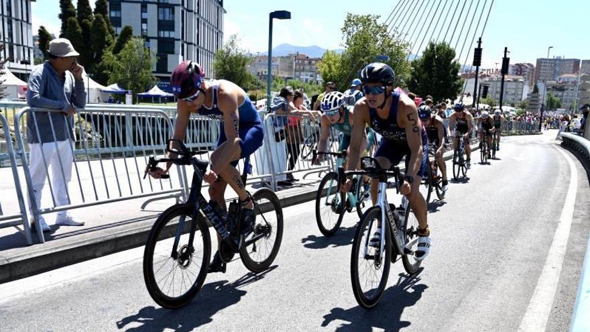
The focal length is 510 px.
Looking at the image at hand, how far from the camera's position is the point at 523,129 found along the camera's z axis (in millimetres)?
57625

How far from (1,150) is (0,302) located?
5.77 meters

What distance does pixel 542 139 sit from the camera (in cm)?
4312

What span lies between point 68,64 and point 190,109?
2083mm

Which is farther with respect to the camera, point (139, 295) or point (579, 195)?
point (579, 195)

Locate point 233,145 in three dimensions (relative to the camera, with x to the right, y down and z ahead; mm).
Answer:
(-510, -173, 4234)

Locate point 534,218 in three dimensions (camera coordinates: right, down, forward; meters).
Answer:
(3.87, 0.86, 8.25)

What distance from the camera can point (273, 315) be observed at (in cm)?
410

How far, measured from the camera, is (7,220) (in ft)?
17.8

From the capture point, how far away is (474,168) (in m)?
16.3

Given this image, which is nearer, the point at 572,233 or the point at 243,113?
the point at 243,113

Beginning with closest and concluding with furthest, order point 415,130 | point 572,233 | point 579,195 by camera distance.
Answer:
point 415,130, point 572,233, point 579,195

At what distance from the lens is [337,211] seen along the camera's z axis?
22.5 ft

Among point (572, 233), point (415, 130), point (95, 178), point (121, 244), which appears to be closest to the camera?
point (415, 130)

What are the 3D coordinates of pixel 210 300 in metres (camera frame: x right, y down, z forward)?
(-0.72, 1.16, 4.37)

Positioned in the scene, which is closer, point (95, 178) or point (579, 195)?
point (95, 178)

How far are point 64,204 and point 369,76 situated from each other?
3761 mm

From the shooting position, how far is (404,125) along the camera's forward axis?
469 cm

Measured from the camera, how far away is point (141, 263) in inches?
207

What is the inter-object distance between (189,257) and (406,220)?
6.94ft

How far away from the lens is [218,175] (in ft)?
14.8

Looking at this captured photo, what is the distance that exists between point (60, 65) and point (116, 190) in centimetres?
261

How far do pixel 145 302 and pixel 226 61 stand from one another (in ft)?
238
